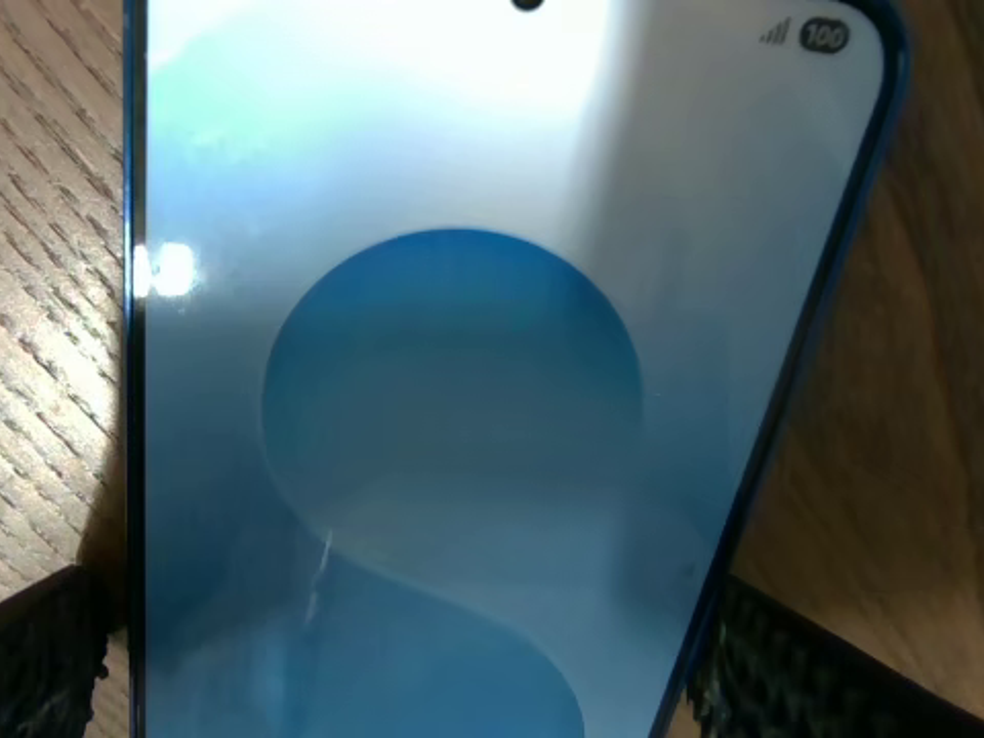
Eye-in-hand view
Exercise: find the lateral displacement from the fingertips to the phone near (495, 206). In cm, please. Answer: Right: 1.1 centimeters
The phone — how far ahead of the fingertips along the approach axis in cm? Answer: 0.5 centimeters
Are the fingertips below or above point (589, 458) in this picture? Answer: Below
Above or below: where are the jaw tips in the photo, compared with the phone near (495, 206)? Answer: Below
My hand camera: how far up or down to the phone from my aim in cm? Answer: Up: 5.6 centimeters
